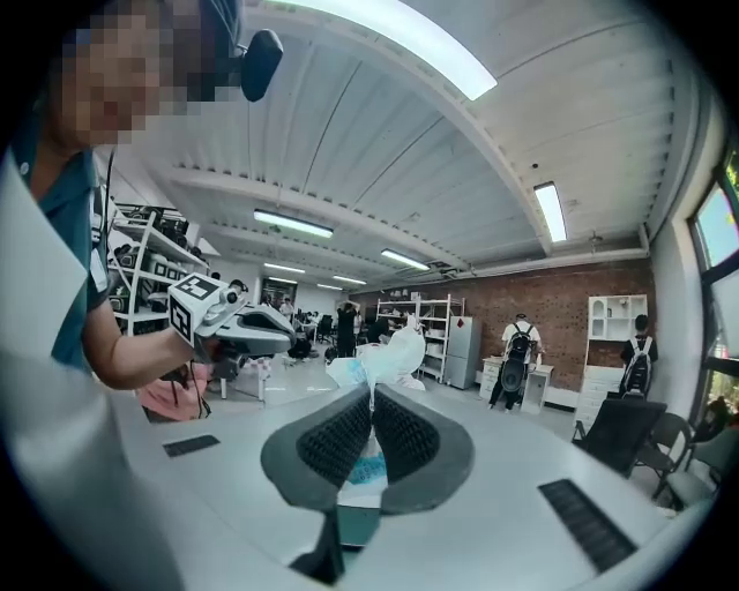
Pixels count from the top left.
### Range to point (328, 252)? Round it.
5.7 m

### Range to point (425, 232)? Round it.
3.8 m

### Range to point (454, 171)? Round it.
2.0 m

